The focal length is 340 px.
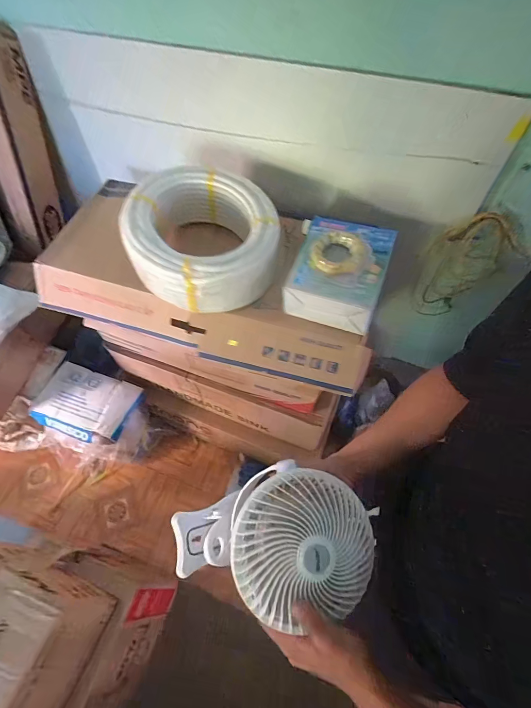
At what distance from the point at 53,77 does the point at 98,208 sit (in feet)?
1.470

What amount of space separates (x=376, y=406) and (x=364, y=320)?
0.814 meters

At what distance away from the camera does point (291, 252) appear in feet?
3.460

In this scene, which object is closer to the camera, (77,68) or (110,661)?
(110,661)

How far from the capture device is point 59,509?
1.402m

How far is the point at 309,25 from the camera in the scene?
75.5cm

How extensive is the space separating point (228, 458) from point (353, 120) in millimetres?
1312

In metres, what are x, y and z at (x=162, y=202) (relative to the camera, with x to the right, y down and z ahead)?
(-0.303, -0.447, 0.993)

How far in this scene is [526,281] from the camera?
323mm

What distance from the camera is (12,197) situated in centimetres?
127.9

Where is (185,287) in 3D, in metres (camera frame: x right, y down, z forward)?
(-0.187, -0.154, 0.786)

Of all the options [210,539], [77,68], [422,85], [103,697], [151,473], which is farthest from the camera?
[151,473]

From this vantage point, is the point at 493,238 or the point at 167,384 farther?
the point at 167,384

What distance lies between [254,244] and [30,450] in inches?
57.50

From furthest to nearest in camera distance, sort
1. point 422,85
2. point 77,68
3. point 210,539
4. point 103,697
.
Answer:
point 77,68 > point 103,697 > point 422,85 > point 210,539

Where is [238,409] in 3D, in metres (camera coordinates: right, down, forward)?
(-0.099, 0.208, 1.252)

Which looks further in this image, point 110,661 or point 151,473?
point 151,473

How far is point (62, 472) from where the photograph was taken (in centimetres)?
148.9

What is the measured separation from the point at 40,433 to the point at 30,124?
1220 mm

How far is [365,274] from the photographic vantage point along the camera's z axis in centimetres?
81.0

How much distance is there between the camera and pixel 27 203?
1322 mm

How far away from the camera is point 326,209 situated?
46.86 inches

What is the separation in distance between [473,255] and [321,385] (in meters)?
0.621
